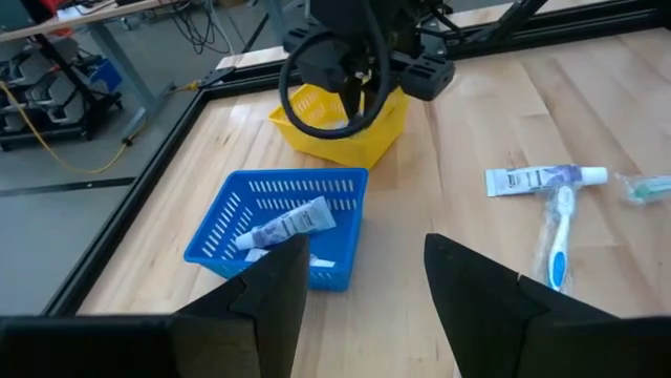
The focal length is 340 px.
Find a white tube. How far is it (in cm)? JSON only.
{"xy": [306, 219], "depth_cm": 34.4}
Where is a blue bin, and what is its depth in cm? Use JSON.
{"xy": [259, 194], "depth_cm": 37.6}
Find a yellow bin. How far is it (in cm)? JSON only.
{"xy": [354, 151], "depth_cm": 38.1}
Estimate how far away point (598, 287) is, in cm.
26.0
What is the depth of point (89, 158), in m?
2.36
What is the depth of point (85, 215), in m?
1.91
